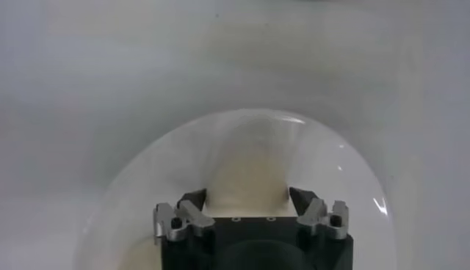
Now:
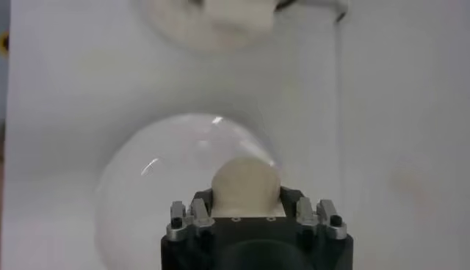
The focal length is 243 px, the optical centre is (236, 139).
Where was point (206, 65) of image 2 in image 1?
[284, 21]
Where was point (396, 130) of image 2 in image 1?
out of view
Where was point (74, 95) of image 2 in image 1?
[55, 64]
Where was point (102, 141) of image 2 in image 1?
[101, 147]
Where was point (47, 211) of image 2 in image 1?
[0, 268]
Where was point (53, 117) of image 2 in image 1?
[16, 100]
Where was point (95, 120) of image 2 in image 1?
[90, 110]
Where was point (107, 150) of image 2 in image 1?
[109, 164]
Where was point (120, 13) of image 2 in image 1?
out of view
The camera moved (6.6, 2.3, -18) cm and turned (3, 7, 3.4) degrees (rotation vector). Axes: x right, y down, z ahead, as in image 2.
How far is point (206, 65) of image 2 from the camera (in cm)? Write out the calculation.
Match in image 1: (284, 21)
Lens distortion: small
Without the rotation = (284, 21) rotated by (-3, -7, -3.4) degrees = (247, 36)
Disparity in x = 247 - 206 = 41 px
Pixels from centre = 247 - 236 = 11 px
Depth = (focal length * move right - pixels from centre * move ahead) / disparity = (243 * 6.6 - 11 * (-18)) / 41 = (1603.8 - (-198)) / 41 = 1801.8 / 41 = 43.9 cm
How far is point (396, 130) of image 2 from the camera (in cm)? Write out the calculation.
Match in image 1: out of view, so can't triangulate
Depth by eye ≈ 42.2 cm
